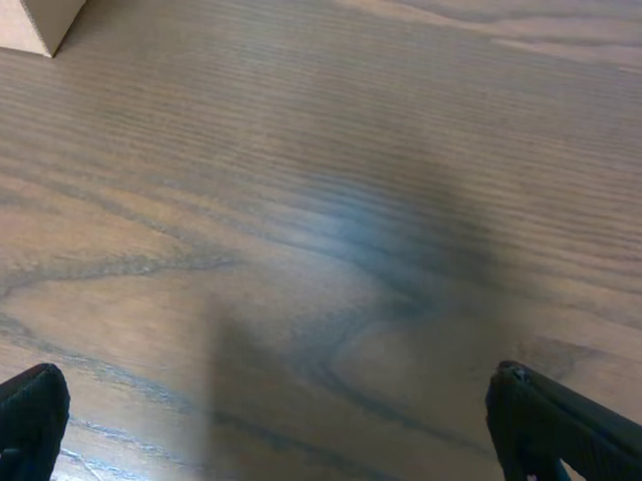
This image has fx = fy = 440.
You point straight at the box at (11, 24) after moving 5 inches left and 3 inches up.
The approach-axis offset between the TCP and the box at (11, 24) is 7 inches.
